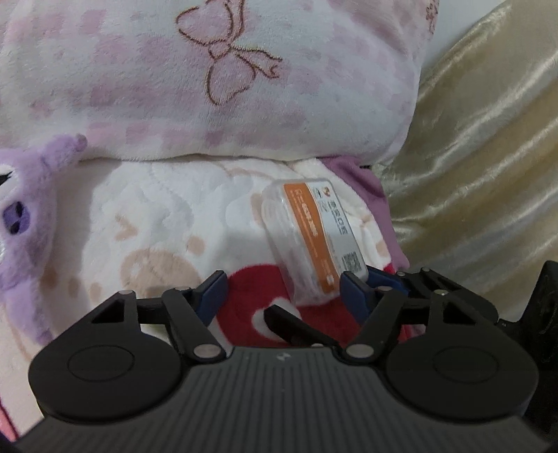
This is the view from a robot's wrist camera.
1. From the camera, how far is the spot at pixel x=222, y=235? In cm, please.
Looks like 17.0 cm.
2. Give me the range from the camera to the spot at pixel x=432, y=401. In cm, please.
It's 3.8 cm away.
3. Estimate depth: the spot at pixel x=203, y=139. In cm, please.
16.6 cm or so.
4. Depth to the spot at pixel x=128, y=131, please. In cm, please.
The camera is 13.6 cm from the spot at pixel x=128, y=131.
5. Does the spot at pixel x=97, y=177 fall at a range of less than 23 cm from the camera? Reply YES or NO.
YES
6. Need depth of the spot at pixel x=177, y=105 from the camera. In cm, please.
That's 13.8 cm.
